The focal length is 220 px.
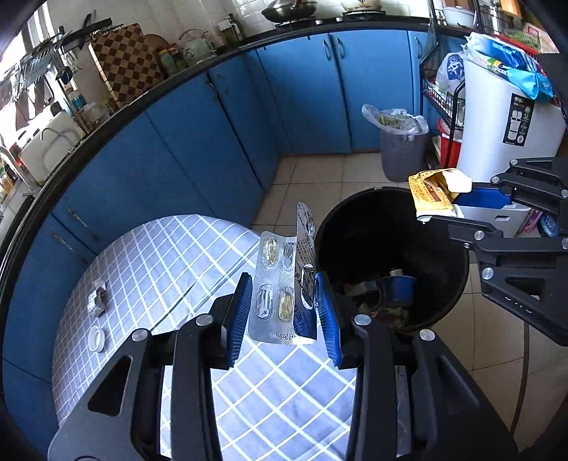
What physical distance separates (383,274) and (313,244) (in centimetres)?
39.8

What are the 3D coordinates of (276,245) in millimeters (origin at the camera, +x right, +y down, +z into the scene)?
(-5, 11, 145)

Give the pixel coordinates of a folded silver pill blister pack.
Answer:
(280,279)

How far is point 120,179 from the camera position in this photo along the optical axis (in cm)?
43.1

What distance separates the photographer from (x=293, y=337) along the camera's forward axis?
87mm

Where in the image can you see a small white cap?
[96,338]

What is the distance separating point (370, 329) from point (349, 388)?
0.100m

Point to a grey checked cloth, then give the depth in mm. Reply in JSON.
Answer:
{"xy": [149, 262], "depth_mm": 267}

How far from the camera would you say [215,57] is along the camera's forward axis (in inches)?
28.21

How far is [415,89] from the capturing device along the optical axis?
78.0cm

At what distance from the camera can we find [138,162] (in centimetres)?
47.9

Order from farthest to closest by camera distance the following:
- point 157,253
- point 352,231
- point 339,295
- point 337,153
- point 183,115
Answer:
point 337,153, point 183,115, point 352,231, point 157,253, point 339,295

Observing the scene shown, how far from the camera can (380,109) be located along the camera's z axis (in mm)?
950

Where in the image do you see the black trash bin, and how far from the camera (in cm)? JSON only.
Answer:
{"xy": [458, 269], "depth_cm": 23.3}

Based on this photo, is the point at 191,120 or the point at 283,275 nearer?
the point at 283,275

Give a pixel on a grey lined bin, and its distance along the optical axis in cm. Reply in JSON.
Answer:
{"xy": [402, 145], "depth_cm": 83.8}

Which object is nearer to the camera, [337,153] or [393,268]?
[393,268]

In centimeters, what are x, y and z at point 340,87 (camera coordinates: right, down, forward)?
(28.8, -71.0, 91.3)

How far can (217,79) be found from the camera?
0.725m

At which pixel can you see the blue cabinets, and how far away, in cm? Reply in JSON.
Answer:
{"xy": [219, 142], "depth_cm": 80.7}

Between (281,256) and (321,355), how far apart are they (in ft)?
0.285

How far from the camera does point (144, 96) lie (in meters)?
0.457

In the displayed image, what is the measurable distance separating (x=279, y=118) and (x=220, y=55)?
52.4cm
